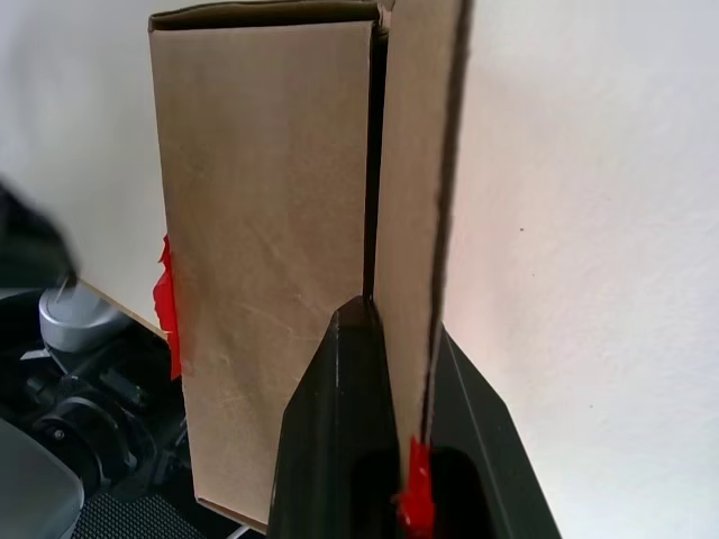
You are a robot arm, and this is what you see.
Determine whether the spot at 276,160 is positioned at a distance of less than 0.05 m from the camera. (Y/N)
N
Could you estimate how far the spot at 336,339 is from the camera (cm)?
7.4 cm
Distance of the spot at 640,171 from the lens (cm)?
16.2 cm
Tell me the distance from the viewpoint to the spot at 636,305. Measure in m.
0.175 m
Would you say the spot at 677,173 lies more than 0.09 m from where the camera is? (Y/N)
Y
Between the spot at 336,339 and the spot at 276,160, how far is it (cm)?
4.3 cm
